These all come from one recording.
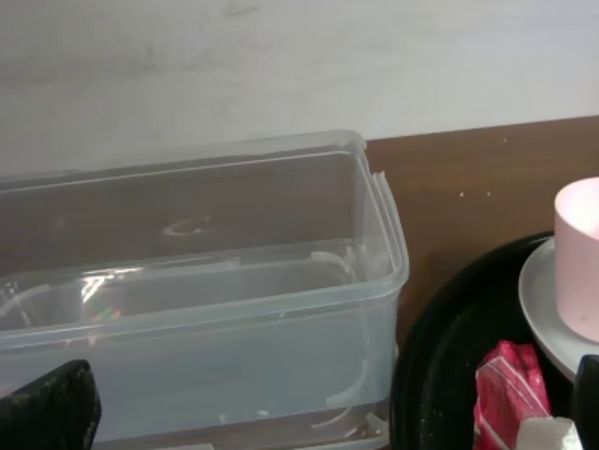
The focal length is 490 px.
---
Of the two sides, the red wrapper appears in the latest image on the right.
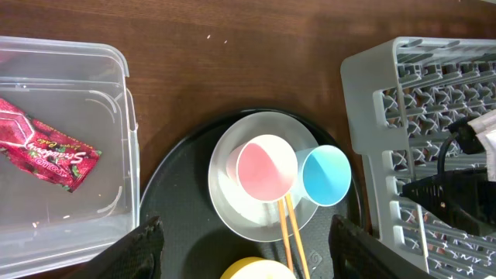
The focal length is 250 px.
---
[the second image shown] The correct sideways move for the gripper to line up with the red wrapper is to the left.
